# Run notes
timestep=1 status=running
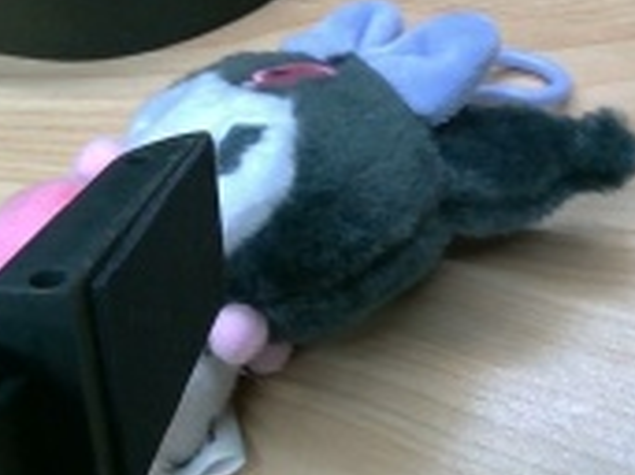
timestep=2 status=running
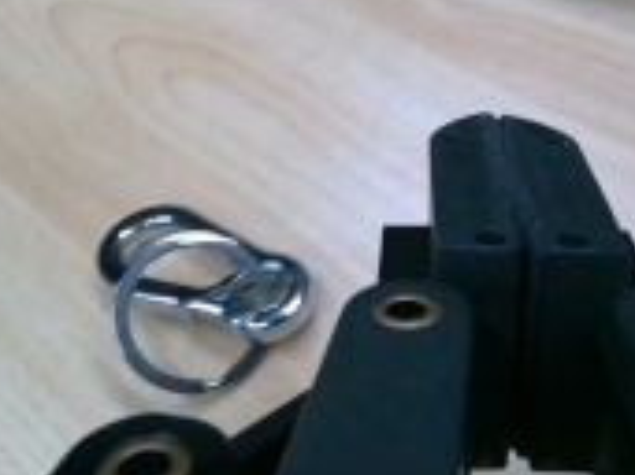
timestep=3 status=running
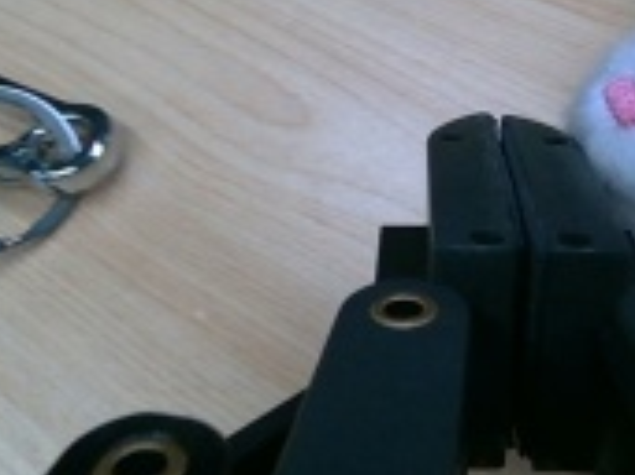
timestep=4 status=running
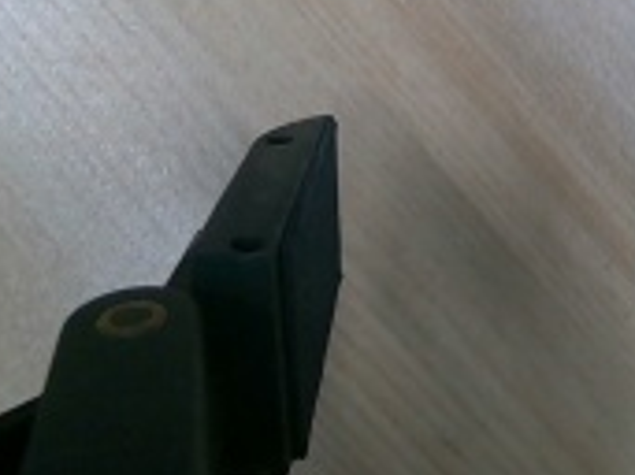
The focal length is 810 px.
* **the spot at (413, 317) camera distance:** 0.12 metres
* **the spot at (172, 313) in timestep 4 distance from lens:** 0.07 metres
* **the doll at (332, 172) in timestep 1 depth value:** 0.14 metres
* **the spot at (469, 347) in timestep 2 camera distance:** 0.07 metres
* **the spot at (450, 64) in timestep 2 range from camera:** 0.19 metres
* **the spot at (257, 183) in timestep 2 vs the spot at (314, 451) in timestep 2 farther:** The spot at (257, 183) in timestep 2
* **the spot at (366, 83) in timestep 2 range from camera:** 0.20 metres
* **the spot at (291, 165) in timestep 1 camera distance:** 0.14 metres
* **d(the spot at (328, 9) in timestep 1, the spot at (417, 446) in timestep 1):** 0.14 metres
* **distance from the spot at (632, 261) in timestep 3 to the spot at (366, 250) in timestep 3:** 0.06 metres
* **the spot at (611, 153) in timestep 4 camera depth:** 0.12 metres
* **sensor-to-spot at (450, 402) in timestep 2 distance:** 0.06 metres
